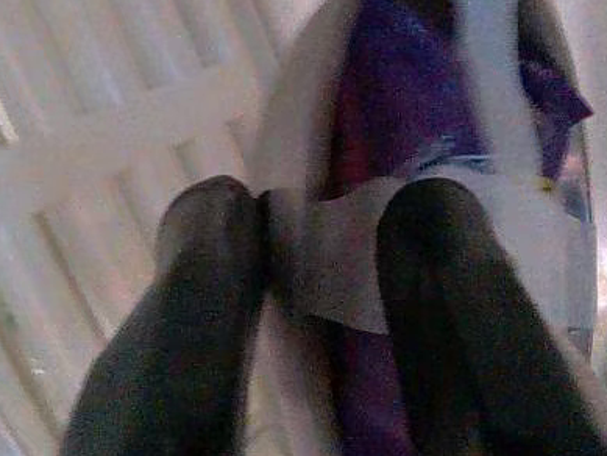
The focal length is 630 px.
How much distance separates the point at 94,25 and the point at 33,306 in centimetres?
12.1

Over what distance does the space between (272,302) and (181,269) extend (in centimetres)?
2.7

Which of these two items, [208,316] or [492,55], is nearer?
[208,316]

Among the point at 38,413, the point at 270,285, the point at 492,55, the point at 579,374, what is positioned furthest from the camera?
the point at 38,413

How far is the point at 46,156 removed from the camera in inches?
9.69

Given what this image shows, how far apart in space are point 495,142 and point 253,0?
0.220 m

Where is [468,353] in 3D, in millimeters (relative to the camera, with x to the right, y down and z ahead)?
(17, 13, 65)

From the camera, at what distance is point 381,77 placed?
0.110m

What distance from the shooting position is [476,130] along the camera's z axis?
0.123 meters

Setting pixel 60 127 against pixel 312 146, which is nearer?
pixel 312 146

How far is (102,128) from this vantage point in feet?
0.862

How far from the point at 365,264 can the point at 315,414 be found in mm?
25

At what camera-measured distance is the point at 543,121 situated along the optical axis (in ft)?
0.473

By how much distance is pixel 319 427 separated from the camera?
0.327 ft

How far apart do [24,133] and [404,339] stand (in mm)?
209

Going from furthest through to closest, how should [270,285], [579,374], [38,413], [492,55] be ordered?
[38,413]
[492,55]
[270,285]
[579,374]

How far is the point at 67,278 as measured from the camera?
0.823ft

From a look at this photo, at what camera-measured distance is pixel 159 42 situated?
0.283 metres

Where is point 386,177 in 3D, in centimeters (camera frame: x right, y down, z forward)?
(1.4, -0.8, 10.5)

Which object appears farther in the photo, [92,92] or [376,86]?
[92,92]

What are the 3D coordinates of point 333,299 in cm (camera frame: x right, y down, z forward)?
(0.4, 1.1, 9.7)

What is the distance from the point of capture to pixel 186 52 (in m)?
0.292
